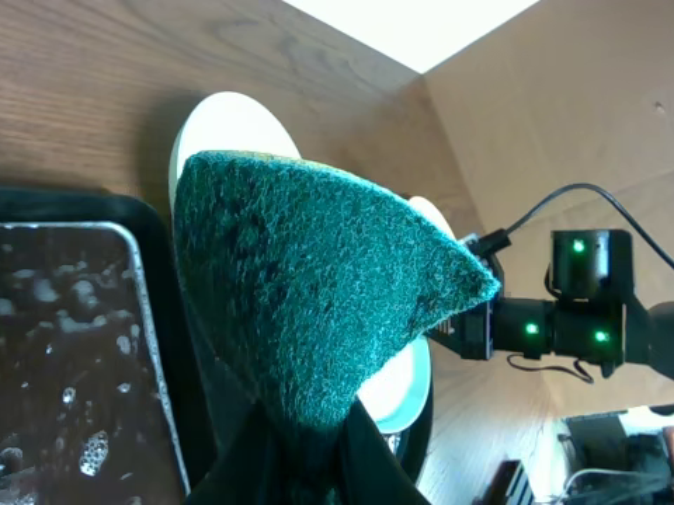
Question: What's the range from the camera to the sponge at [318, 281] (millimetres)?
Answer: approx. 82 mm

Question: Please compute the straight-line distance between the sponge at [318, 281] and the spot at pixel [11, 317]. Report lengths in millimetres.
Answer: approx. 238 mm

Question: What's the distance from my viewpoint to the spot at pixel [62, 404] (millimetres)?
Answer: approx. 245 mm

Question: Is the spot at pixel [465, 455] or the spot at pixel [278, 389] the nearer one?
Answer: the spot at pixel [278, 389]

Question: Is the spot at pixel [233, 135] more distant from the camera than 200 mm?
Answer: yes

